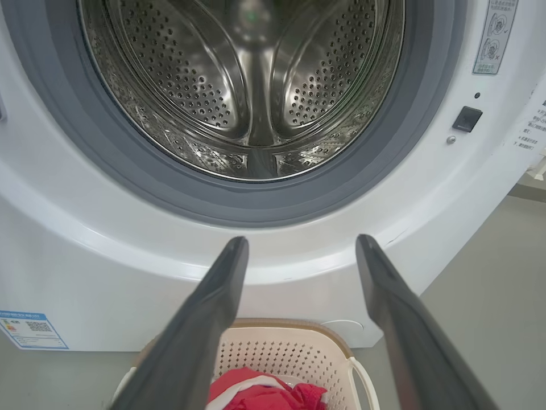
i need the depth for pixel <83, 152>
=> Looks like 23.0 centimetres.
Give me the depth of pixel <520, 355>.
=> I'd estimate 53.3 centimetres.
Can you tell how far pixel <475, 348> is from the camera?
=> 52.9 centimetres or so.
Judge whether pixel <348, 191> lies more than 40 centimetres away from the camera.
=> No.
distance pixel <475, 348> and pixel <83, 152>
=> About 72.3 centimetres apart.
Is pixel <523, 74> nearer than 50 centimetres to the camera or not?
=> Yes.
